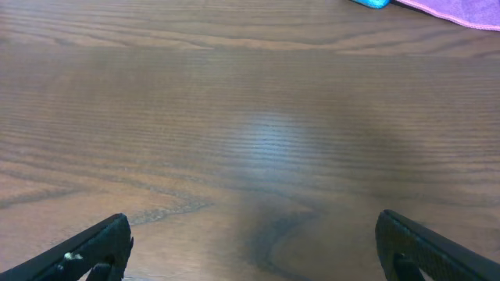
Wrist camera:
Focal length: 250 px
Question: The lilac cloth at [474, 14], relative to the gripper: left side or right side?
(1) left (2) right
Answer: (2) right

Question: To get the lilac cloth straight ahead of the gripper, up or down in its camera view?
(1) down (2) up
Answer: (2) up

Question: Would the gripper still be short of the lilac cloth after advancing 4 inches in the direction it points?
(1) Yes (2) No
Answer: (1) Yes

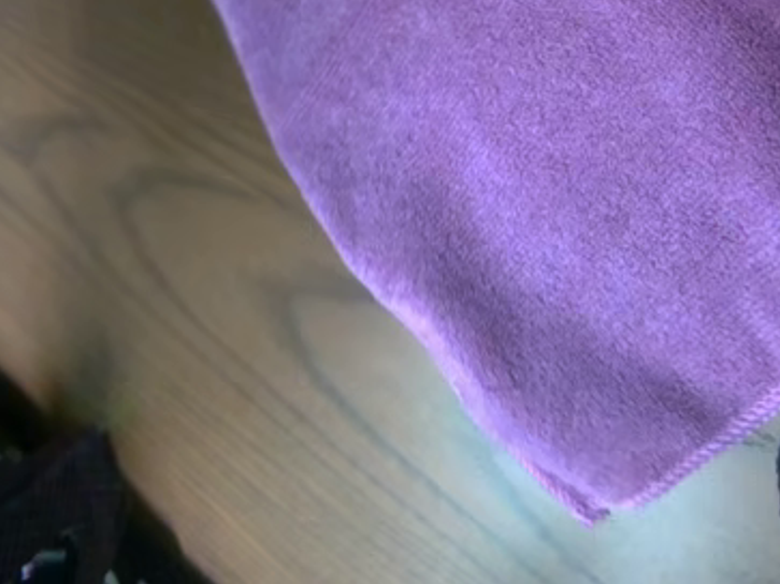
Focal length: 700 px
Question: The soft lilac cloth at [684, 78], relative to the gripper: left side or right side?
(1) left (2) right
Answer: (2) right

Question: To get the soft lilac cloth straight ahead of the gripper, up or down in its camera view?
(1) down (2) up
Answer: (2) up

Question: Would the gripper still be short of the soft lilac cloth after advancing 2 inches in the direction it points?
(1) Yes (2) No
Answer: (1) Yes

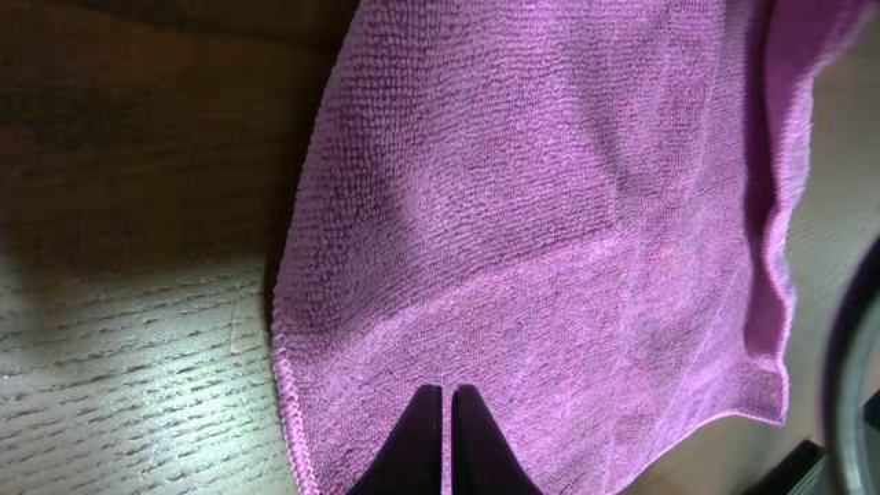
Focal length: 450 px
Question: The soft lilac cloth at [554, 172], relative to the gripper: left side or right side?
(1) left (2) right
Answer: (2) right

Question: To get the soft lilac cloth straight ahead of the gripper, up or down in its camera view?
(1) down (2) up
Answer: (2) up

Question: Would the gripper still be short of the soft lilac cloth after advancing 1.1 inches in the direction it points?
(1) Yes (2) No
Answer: (1) Yes

